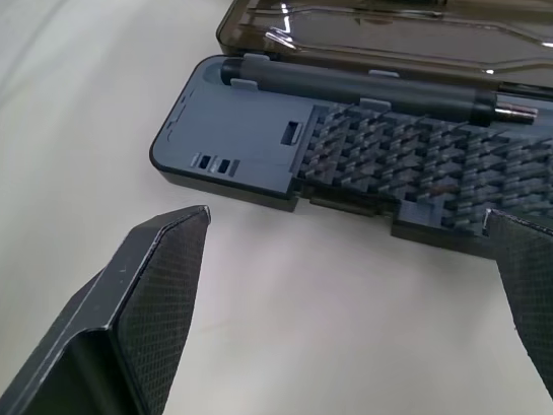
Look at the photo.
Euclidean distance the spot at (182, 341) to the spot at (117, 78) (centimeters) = 22.5
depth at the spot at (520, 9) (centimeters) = 21.7
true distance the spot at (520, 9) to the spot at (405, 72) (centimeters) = 7.6
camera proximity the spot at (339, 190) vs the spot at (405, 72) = spot at (339, 190)
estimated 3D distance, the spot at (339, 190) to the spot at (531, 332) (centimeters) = 10.6
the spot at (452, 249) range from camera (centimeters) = 17.3
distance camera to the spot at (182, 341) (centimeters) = 8.3
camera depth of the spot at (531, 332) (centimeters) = 8.1
